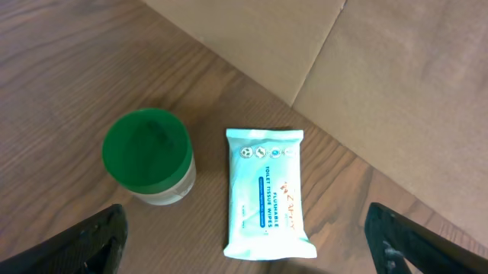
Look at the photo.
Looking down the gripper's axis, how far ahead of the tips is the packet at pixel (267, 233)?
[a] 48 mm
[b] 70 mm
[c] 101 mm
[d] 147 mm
c
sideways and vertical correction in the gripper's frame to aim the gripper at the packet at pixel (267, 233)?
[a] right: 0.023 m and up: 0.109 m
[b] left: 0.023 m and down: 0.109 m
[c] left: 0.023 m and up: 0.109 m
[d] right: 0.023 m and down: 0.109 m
d
